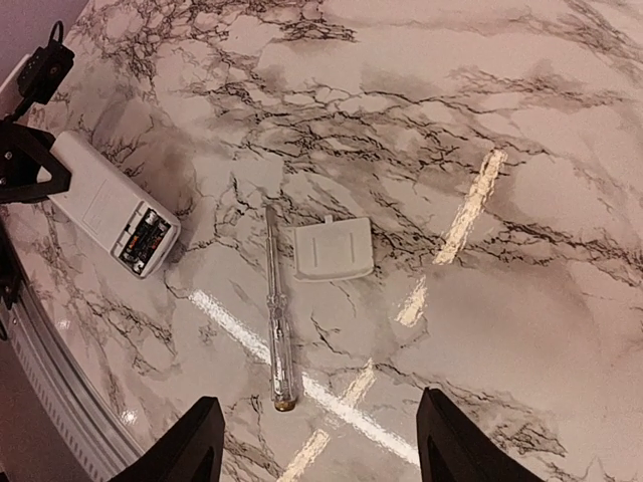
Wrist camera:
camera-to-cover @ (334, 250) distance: 21 cm
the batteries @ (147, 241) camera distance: 22 cm
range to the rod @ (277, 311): 21 cm
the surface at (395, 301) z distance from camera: 19 cm
